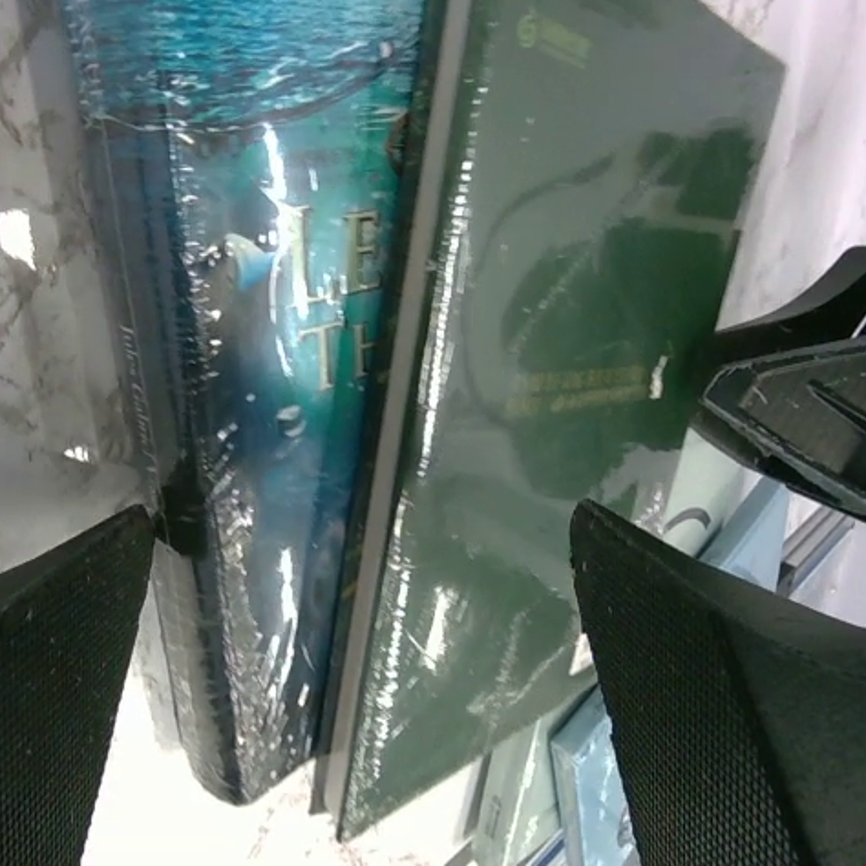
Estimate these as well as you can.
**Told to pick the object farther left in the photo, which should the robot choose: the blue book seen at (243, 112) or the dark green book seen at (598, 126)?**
the blue book

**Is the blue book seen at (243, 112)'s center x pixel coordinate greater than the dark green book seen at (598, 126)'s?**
no

